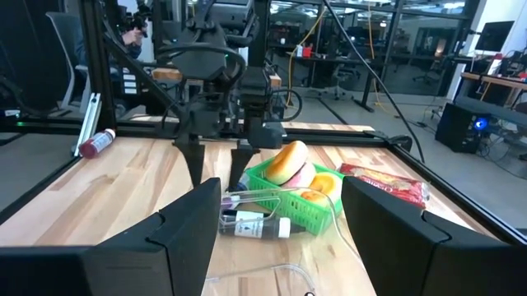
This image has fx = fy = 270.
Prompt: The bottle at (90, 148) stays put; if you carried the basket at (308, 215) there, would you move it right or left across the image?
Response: Left.

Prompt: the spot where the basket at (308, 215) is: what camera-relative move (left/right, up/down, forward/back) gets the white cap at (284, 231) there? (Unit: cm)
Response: Right: 4 centimeters, then up: 2 centimeters, then forward: 2 centimeters.

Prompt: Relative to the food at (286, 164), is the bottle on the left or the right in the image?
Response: Left.

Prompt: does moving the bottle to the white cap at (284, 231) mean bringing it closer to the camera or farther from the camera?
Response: Closer.

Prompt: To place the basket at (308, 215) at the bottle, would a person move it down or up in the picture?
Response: Up.

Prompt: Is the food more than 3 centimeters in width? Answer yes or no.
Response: Yes.

